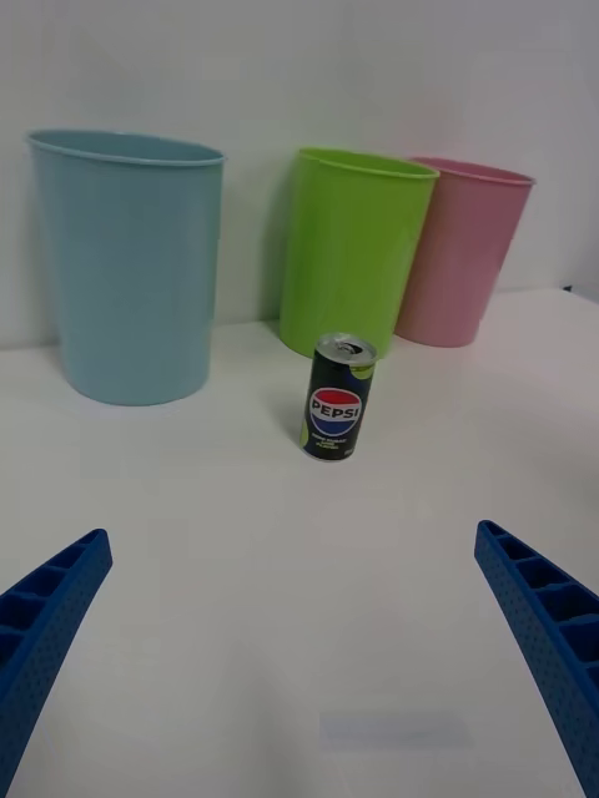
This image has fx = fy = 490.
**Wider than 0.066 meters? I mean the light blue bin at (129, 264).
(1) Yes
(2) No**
(1) Yes

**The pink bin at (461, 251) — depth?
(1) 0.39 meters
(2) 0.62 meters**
(2) 0.62 meters

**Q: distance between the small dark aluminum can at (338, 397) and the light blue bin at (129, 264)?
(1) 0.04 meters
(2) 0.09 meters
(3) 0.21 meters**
(3) 0.21 meters

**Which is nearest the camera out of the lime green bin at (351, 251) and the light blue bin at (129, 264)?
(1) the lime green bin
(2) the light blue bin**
(2) the light blue bin

